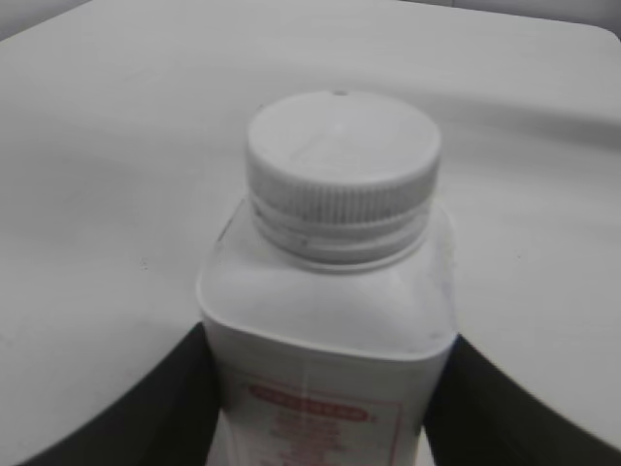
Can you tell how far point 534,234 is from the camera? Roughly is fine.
26 centimeters
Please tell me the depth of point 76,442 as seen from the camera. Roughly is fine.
7 centimeters
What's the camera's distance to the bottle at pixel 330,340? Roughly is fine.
9 centimeters
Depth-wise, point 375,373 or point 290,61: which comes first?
point 375,373
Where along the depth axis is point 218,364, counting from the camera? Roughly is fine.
10 centimeters
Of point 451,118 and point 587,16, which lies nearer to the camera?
point 451,118
